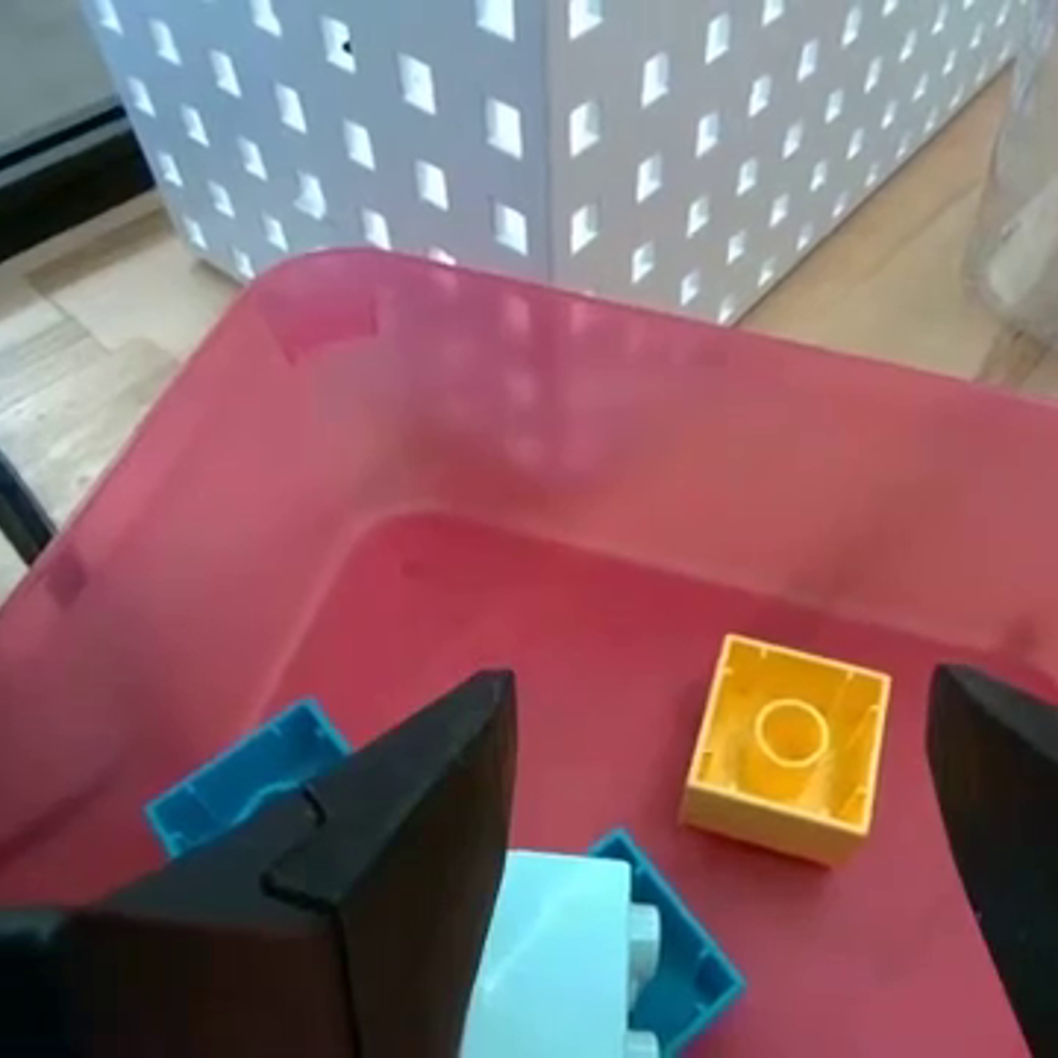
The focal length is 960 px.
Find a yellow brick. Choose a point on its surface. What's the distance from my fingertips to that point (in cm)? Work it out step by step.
Where the fingertips would meet: pixel (731, 705), depth ≈ 11.0 cm
Yellow brick: pixel (792, 747), depth ≈ 17.3 cm
Ahead = object depth - fingertip depth = 17.3 - 11.0 = 6.3 cm
Right of the fingertips ≈ 1.7 cm
Down from the fingertips ≈ 1.9 cm
Straight-line distance = sqrt(ahead^2 + right^2 + down^2) = sqrt(6.3^2 + 1.7^2 + 1.9^2) = 6.8 cm
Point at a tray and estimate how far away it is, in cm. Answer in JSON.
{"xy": [574, 442], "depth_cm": 20.0}
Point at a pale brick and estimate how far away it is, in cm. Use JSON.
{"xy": [565, 941], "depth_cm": 11.5}
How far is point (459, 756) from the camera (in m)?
0.082
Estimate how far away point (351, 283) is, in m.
0.180
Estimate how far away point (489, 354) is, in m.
0.187
